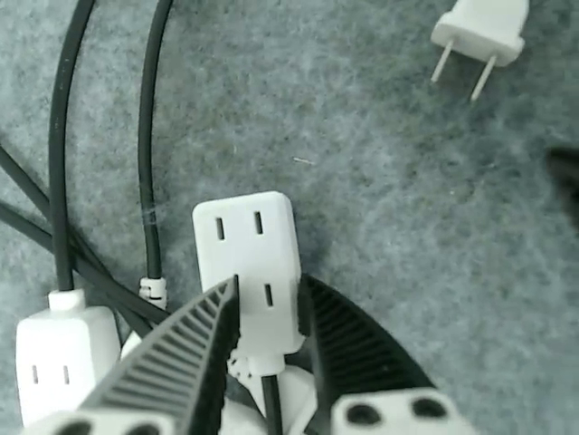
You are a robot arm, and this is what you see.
What is the true 3D distance from pixel (307, 15) to pixel (398, 367)? (Unit: millimetres) A rough figure will do.
Roughly 113 mm.

how far behind pixel (398, 367), depth-wise, is pixel (341, 32)? (Unit: millimetres) A rough figure will do.
Roughly 52 mm.

What's the spatial distance between pixel (170, 201) and pixel (194, 318)? (Unit: millimetres) A rough figure will do.
Roughly 61 mm.

From the camera's point of view, is pixel (307, 15) more than 80 mm away?
Yes.

Please report the distance between the lens and pixel (407, 102). (Unit: millimetres) A rough figure will do.
Roughly 133 mm.

I'd like the distance from the camera to pixel (511, 258). (Unit: millimetres) A rough figure will do.
Roughly 129 mm.

